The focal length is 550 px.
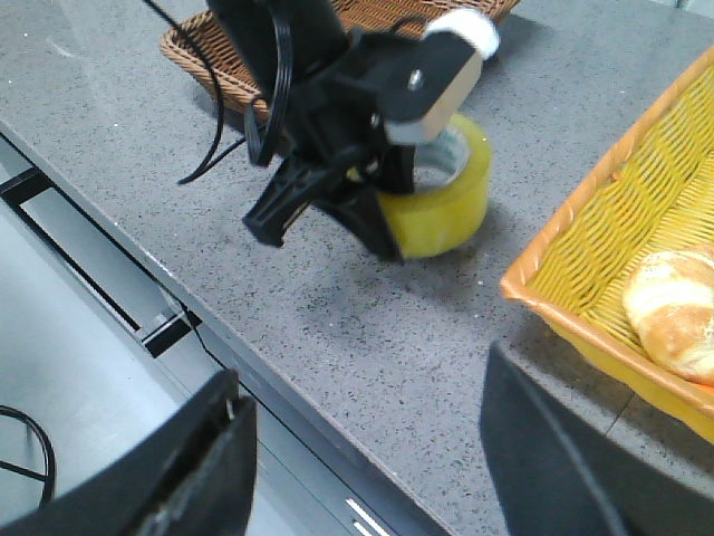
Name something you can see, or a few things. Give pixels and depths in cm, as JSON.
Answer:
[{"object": "yellow basket", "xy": [602, 235], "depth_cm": 37.1}, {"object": "bread roll", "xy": [675, 307], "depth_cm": 31.1}, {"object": "tape", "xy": [449, 206], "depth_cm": 34.8}]

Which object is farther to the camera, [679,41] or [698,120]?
[679,41]

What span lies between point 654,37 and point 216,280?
534 mm

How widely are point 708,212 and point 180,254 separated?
1.342 feet

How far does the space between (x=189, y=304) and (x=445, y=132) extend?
23.5 cm

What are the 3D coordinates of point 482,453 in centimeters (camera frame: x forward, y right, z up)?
(32.1, 7.5, -11.5)

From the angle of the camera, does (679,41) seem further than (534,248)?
Yes

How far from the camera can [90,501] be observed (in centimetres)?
6.9

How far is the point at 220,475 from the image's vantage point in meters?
0.093

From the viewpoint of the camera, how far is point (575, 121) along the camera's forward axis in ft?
1.697

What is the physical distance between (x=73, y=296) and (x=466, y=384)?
144.4cm

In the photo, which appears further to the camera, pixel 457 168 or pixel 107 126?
pixel 107 126

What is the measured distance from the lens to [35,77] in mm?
633

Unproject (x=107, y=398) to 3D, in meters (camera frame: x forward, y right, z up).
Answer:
(1.311, -0.582, -0.338)

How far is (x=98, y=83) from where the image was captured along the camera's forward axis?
61.6 centimetres

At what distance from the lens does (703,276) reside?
12.40 inches

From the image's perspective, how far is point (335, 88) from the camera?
0.269 meters

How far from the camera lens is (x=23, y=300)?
1.524 m
